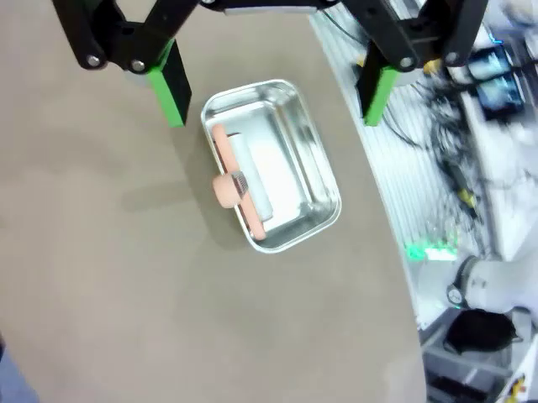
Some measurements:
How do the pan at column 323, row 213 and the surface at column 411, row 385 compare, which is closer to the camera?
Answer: pan at column 323, row 213
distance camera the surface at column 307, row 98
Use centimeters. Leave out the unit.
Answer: 42.6
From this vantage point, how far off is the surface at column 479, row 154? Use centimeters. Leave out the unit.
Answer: 79.6
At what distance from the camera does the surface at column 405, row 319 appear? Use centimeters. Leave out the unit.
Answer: 47.7
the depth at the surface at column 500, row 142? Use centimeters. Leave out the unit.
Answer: 85.2
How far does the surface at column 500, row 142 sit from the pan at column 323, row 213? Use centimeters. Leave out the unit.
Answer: 91.4
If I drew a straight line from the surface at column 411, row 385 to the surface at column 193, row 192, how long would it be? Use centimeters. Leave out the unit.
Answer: 55.2
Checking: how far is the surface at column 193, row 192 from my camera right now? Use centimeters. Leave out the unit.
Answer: 35.9
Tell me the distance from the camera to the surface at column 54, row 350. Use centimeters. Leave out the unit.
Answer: 27.7
